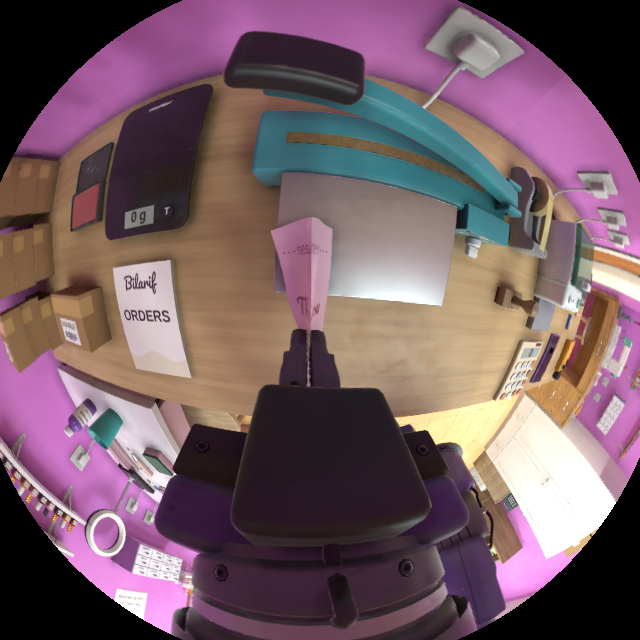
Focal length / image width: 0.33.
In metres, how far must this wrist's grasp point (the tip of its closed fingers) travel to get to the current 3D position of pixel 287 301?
0.096

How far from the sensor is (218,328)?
0.848 feet

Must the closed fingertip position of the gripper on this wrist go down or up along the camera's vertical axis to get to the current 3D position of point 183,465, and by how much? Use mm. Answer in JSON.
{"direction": "down", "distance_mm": 24}

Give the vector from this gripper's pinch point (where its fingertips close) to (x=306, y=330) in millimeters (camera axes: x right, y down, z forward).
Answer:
(-1, -7, 0)

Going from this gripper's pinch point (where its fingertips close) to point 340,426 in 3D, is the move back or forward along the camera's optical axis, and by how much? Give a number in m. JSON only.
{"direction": "back", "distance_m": 0.130}

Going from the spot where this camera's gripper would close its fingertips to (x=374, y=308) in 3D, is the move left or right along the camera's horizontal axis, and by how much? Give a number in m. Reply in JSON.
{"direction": "right", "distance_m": 0.079}

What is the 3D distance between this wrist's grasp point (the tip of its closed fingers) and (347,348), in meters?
0.123

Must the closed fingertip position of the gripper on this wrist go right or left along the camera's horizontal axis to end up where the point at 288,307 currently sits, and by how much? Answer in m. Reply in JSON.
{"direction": "left", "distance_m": 0.029}

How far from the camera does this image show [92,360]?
0.267 m

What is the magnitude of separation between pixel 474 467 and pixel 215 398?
12.556 ft

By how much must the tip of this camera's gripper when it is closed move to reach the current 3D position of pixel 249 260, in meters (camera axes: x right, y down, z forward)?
(-0.073, -0.085, 0.063)

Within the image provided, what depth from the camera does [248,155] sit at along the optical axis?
0.600 ft

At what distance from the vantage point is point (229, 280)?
0.778ft

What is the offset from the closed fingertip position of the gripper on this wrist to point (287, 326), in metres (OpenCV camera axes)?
(-0.031, -0.007, 0.095)

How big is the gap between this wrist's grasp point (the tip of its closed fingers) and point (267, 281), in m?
0.109

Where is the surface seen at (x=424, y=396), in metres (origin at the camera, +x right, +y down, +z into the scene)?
(0.187, 0.137, 0.326)

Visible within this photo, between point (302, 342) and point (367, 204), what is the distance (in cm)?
13.2

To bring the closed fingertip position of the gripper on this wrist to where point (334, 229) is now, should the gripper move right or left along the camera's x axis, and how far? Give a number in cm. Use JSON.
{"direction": "right", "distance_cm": 2.3}

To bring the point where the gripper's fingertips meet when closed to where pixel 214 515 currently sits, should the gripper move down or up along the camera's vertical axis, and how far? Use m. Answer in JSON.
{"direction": "down", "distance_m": 0.029}

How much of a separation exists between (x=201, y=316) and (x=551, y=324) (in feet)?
2.495
